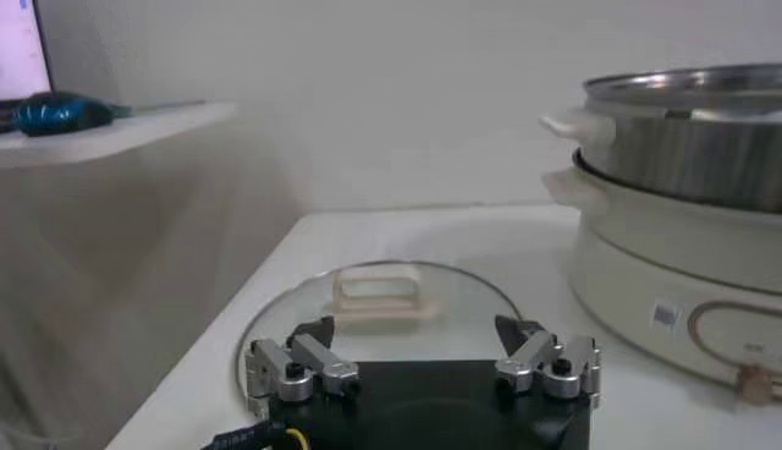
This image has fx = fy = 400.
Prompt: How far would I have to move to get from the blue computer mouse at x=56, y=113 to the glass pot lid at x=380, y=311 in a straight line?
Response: 0.355 m

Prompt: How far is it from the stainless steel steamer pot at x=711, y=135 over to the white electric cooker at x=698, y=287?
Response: 0.110 m

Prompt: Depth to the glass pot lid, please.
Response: 0.383 m

